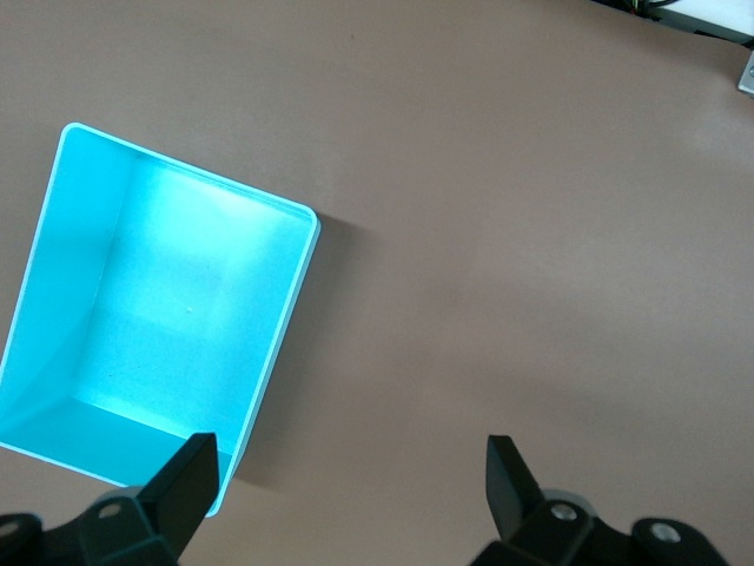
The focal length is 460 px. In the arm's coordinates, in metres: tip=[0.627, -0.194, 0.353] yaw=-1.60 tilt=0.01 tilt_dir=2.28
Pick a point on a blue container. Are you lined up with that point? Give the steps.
Blue container: at (166, 270)
Where the gripper would land: (374, 313)
Offset right in the picture ≈ -0.236 m
Offset up in the picture ≈ 0.054 m
Picture right, in the arm's axes = (cos(yaw), sin(yaw)) = (cos(-1.60), sin(-1.60)) = (-0.029, -1.000)
Picture up, in the arm's axes = (-sin(yaw), cos(yaw)) = (1.000, -0.029)
Move = offset right × picture right + offset up × picture up = -0.236 × (-0.029, -1.000) + 0.054 × (1.000, -0.029) = (0.061, 0.234) m
Goal = tip + move = (0.627, -0.194) + (0.061, 0.234) = (0.688, 0.040) m
Length of the move = √(0.061² + 0.234²) = 0.242 m
Lined up (within 0.02 m)? 0.242 ≥ 0.02, so no
